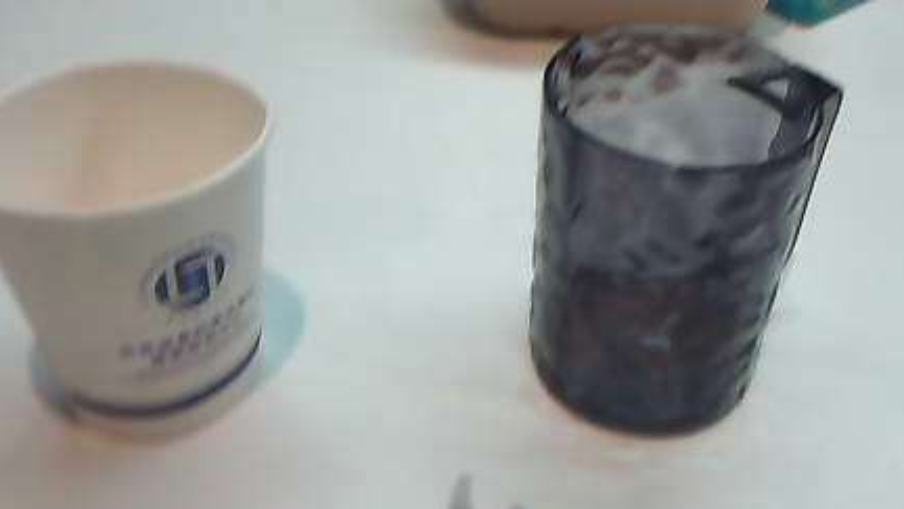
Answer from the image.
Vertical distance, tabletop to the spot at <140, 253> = 0.071 meters
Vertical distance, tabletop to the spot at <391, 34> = 0.000 meters
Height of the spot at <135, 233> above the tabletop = 0.078 meters
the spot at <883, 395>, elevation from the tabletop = 0.000 meters
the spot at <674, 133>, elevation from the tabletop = 0.060 meters
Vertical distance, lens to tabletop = 0.225 meters
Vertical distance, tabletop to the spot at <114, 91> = 0.077 meters
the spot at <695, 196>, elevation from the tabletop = 0.089 meters
